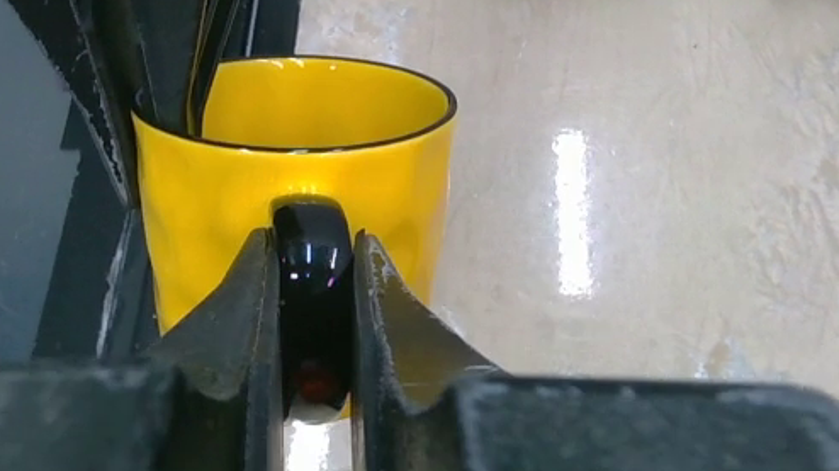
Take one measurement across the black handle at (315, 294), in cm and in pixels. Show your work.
Real span ≈ 4.1 cm
Edge pixels: (311, 200), (321, 407)
Span in pixels = √((321 - 311)² + (407 - 200)²) = 207 px
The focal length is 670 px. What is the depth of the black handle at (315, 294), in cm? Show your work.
Depth = focal length × real span / span in pixels = 670 × 4.1 / 207 = 13.3 cm
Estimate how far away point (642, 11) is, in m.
0.448
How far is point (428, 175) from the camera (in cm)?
16.8
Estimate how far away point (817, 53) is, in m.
0.414
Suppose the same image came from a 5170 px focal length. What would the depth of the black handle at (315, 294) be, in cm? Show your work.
Depth = focal length × real span / span in pixels = 5170 × 4.1 / 207 = 102.4 cm
